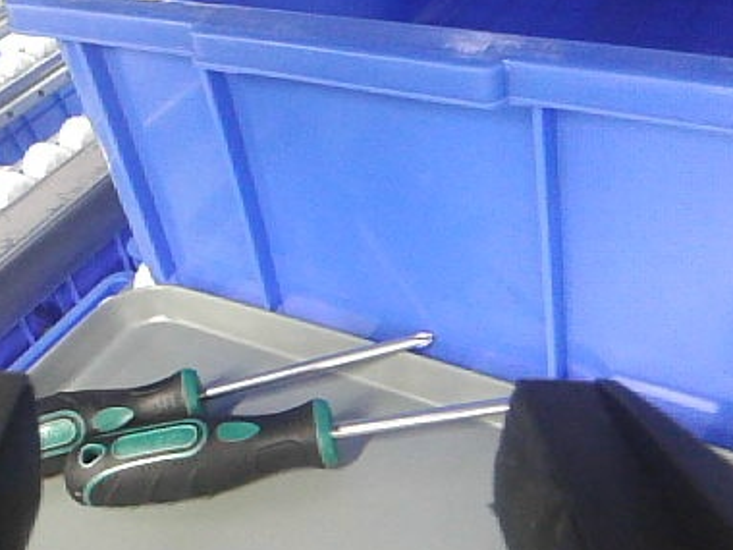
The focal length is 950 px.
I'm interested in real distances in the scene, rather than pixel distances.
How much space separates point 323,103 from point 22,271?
251 mm

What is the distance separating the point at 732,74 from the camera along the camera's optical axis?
266 millimetres

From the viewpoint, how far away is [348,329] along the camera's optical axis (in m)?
0.44

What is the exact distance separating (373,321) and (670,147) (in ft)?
0.55

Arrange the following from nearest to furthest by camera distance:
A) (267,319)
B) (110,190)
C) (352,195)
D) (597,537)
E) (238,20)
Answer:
(597,537) < (238,20) < (352,195) < (267,319) < (110,190)

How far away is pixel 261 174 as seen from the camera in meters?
0.40

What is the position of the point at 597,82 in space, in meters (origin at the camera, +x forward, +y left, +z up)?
(0.277, -0.066, 0.055)

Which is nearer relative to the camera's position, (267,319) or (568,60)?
(568,60)

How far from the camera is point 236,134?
38.5 cm

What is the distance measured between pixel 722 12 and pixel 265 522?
0.46 meters

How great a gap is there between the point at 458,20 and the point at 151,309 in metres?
0.34

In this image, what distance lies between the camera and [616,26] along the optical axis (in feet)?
2.13

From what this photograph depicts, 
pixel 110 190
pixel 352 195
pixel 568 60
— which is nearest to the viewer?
pixel 568 60

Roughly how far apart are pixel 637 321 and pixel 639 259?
0.095 ft

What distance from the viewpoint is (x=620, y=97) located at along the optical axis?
0.906 ft

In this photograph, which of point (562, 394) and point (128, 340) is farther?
point (128, 340)

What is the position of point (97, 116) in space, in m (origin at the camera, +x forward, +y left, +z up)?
(0.424, 0.123, 0.072)

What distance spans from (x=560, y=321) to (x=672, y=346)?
0.04 metres

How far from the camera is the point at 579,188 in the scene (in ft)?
1.05

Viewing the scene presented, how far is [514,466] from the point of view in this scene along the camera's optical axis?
11.1 centimetres

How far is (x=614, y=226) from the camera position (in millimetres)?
324

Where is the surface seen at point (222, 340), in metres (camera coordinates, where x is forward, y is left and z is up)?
(0.460, 0.069, -0.032)
